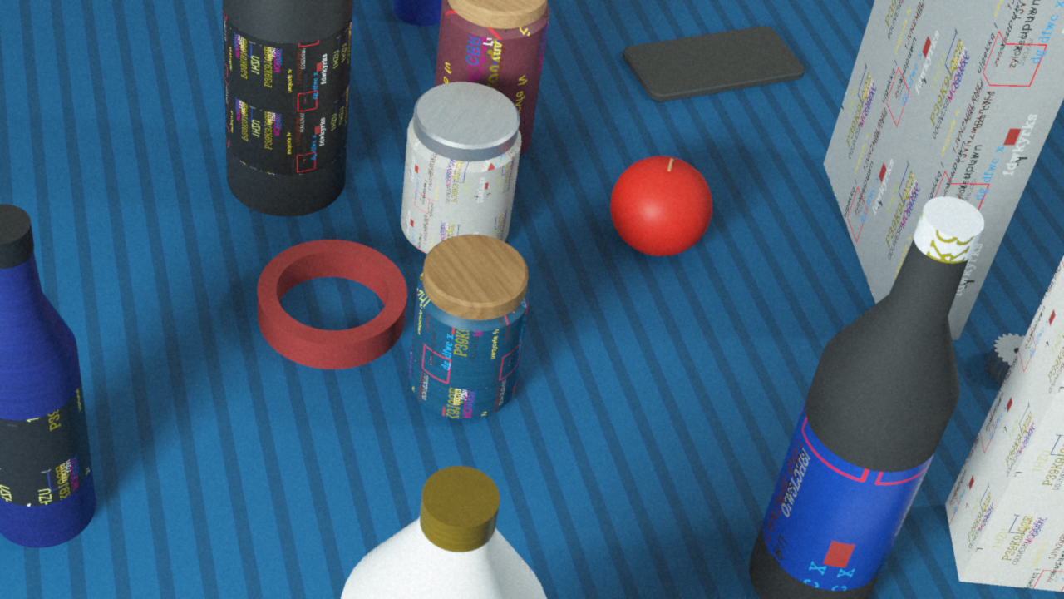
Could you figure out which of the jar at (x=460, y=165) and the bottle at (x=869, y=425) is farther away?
the jar

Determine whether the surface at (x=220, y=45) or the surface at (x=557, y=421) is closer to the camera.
the surface at (x=557, y=421)

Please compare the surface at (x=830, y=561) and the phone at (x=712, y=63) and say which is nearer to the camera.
the surface at (x=830, y=561)

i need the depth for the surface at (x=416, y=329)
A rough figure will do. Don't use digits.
one hundred two centimetres

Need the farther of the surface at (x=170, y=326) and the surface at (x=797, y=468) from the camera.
the surface at (x=170, y=326)

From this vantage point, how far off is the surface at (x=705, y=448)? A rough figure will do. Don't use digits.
one hundred six centimetres

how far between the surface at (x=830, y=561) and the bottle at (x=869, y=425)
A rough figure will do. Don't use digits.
twelve centimetres

